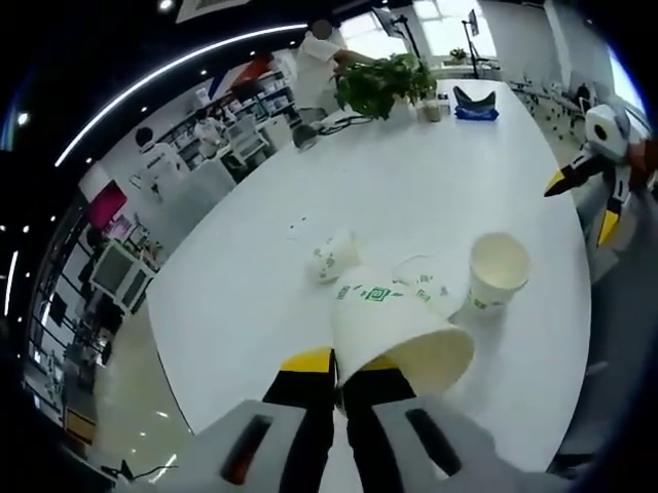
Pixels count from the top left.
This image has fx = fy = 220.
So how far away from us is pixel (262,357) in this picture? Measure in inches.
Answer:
11.7 inches
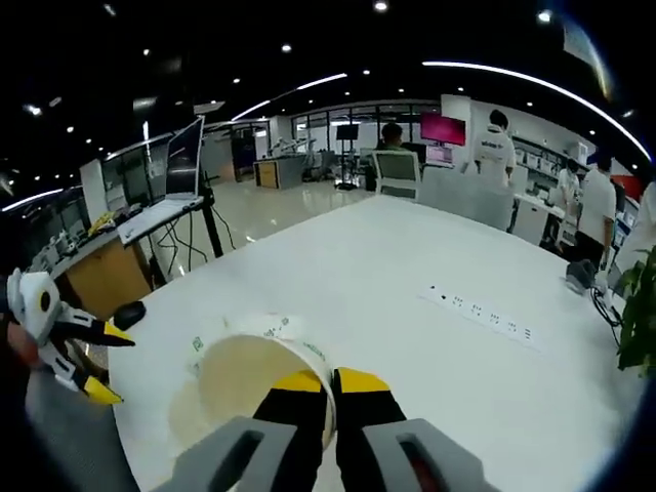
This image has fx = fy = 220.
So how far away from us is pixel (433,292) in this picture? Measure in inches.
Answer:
15.7 inches
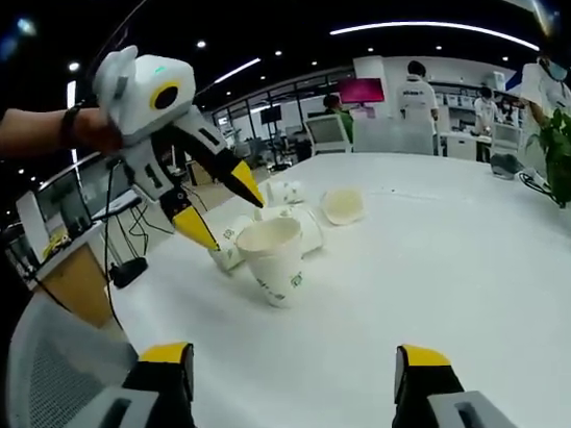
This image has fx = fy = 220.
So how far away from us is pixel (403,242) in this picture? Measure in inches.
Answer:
12.7 inches
